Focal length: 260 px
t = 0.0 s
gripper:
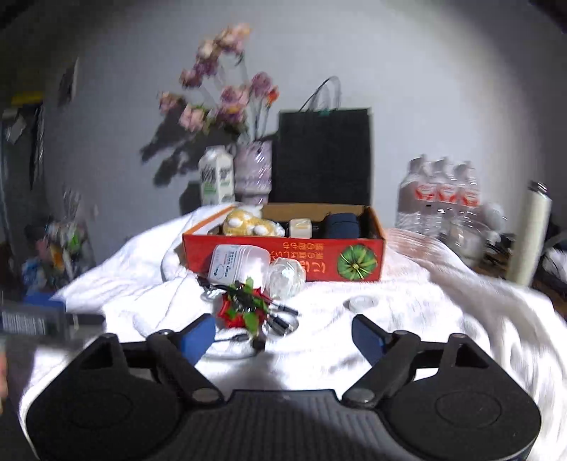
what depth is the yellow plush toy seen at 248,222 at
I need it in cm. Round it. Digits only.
47
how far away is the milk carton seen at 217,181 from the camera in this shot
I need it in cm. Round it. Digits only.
68
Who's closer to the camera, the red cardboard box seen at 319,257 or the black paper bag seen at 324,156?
red cardboard box
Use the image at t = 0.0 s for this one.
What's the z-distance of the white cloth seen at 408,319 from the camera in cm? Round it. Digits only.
29
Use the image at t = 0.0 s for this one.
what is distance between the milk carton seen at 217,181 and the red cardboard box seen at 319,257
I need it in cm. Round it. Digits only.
44
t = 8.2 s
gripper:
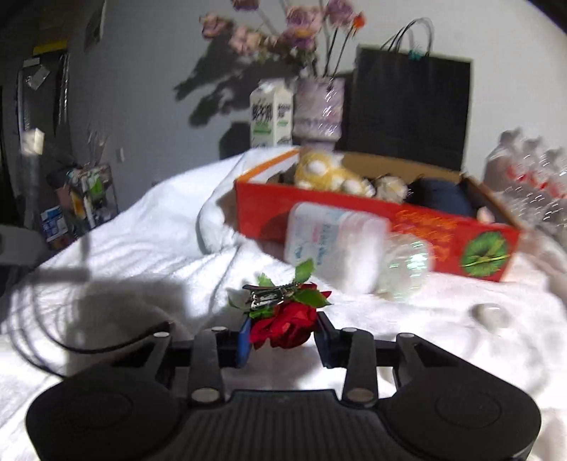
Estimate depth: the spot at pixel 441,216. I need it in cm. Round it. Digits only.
21
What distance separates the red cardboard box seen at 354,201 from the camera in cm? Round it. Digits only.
24
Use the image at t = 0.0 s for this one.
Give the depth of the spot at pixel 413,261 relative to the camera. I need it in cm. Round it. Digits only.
42
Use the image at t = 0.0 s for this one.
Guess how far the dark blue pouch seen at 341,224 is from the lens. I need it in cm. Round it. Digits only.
48
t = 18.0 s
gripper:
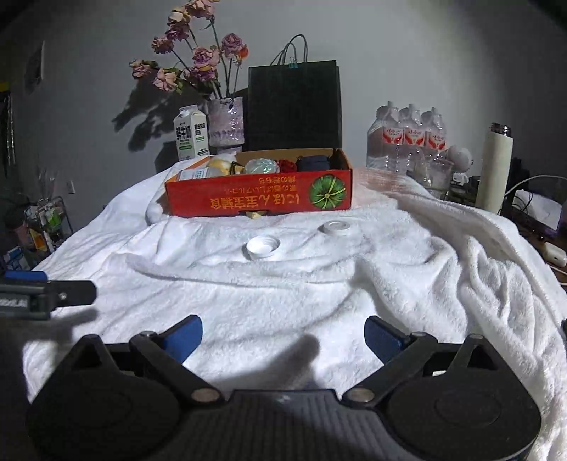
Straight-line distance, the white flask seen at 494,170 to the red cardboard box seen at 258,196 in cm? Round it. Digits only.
46
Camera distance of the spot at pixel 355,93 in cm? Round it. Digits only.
61
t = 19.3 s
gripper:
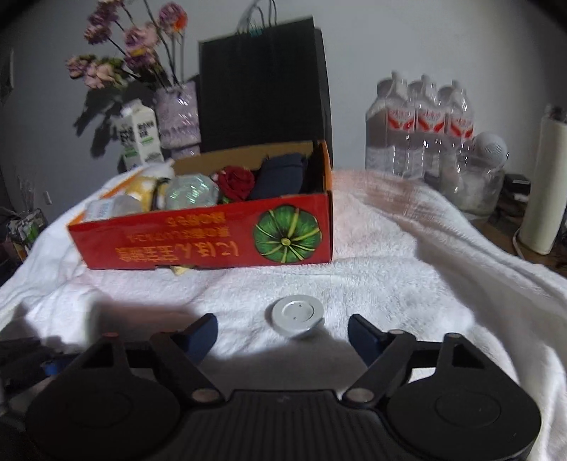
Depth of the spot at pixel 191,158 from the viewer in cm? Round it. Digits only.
41
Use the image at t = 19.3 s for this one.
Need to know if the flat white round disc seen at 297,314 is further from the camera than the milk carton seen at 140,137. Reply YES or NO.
NO
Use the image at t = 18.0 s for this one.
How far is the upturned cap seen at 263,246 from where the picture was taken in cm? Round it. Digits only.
33
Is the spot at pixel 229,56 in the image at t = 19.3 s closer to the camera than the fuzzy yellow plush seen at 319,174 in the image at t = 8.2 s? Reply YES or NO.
NO
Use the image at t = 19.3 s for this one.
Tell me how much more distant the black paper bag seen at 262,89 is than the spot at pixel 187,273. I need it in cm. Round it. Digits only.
14
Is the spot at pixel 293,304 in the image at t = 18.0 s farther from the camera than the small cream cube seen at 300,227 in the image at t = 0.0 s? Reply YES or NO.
NO
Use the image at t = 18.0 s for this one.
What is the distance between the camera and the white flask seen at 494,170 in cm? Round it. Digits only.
37
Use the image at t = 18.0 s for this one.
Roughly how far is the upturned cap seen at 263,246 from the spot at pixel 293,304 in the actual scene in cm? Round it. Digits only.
11
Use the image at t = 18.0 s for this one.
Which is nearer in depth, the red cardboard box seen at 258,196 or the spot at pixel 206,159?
red cardboard box seen at 258,196
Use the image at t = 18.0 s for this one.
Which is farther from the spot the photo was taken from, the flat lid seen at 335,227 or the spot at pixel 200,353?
flat lid seen at 335,227
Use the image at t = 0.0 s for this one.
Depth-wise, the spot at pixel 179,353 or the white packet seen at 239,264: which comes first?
spot at pixel 179,353
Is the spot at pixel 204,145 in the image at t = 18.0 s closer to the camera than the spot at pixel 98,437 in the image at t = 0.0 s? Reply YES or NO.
NO
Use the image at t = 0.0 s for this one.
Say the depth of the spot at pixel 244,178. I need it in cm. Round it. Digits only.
70
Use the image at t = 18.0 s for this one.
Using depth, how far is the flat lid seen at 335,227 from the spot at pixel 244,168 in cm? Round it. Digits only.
20
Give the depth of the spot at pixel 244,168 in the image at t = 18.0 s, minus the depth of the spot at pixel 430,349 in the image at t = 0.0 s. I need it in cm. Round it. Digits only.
37
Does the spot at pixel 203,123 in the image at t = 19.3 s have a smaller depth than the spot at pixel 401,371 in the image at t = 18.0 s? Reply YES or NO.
NO
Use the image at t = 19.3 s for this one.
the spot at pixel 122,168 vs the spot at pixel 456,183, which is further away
spot at pixel 122,168
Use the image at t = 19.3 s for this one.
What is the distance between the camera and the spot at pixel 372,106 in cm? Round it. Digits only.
45
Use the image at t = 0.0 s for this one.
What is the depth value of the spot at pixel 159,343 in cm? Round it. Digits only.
8
